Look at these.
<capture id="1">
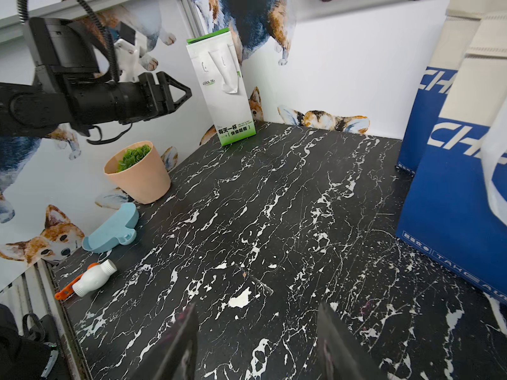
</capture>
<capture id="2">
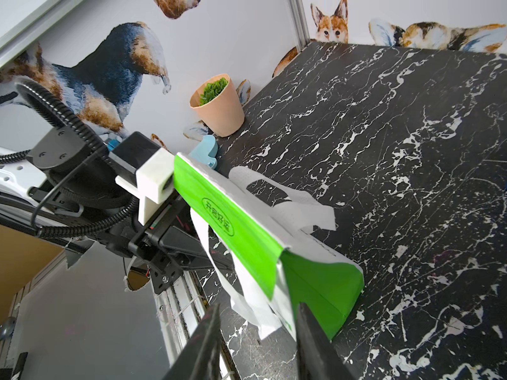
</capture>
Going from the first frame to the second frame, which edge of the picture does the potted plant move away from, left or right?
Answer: left
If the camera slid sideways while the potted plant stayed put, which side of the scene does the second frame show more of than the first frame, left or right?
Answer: left
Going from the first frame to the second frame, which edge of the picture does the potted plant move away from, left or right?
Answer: left
